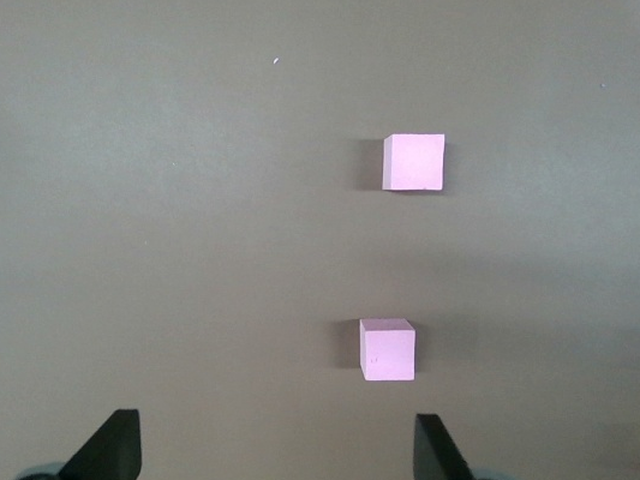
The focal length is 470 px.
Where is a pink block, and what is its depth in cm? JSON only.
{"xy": [412, 155], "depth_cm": 53.0}
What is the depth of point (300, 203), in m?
0.60
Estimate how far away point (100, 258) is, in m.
0.61
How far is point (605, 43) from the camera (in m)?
0.57
